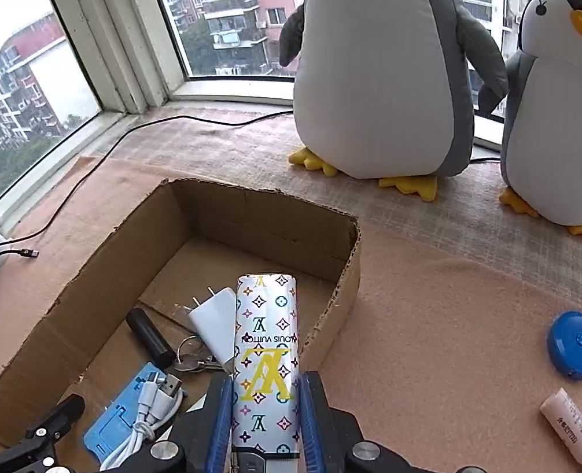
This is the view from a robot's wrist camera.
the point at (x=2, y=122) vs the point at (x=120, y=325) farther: the point at (x=2, y=122)
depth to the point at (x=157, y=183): 39.0 cm
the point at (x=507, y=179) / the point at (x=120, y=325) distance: 36.5 cm
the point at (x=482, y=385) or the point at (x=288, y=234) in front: the point at (x=482, y=385)
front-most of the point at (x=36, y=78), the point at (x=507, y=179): the point at (x=507, y=179)
